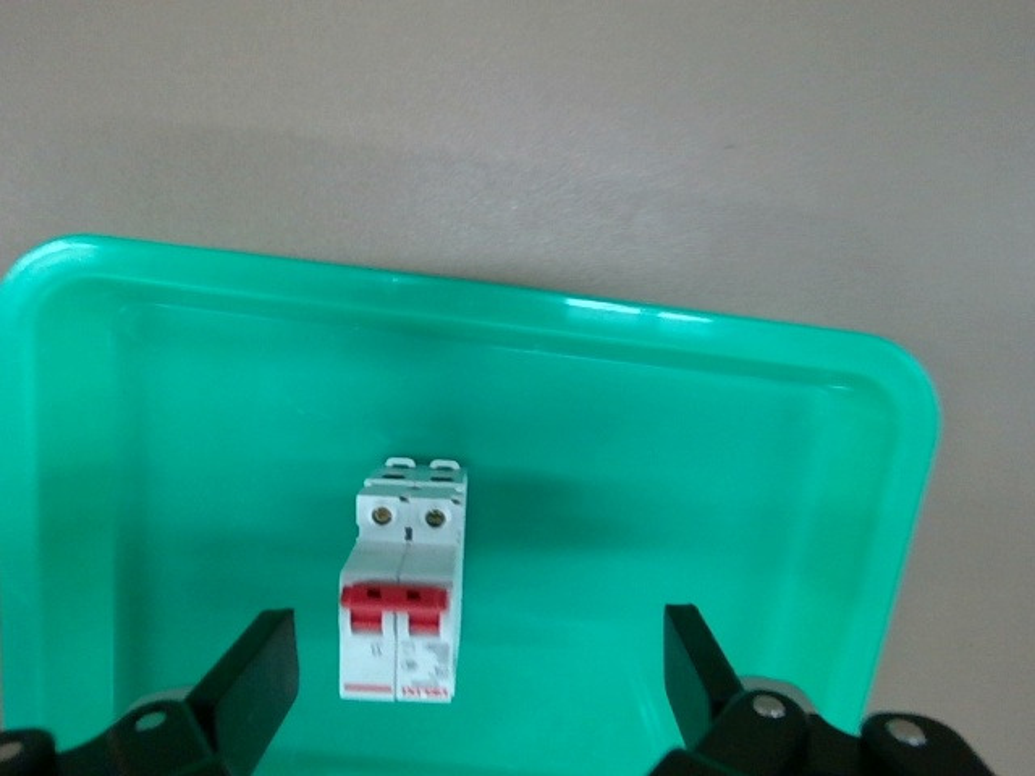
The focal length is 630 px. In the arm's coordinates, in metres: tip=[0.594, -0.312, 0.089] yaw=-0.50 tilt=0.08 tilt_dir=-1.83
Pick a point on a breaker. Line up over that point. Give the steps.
Breaker: at (405, 602)
Going straight down, the gripper lands at: (488, 497)
Error right in the picture ~ -0.022 m
Error up in the picture ~ -0.005 m
Picture right, in the arm's axes = (cos(yaw), sin(yaw)) = (cos(-0.50), sin(-0.50)) = (0.878, -0.479)
Picture up, in the arm's axes = (-sin(yaw), cos(yaw)) = (0.479, 0.878)
Move = error right * picture right + error up * picture up = -0.022 * (0.878, -0.479) + (-0.005) * (0.479, 0.878) = (-0.022, 0.006) m
Target = tip + move = (0.594, -0.312) + (-0.022, 0.006) = (0.572, -0.306) m
Length of the move = sqrt((-0.022)**2 + 0.006**2) = 0.023 m
Lined up before the move (within 0.02 m)? 0.023 >= 0.02, so no
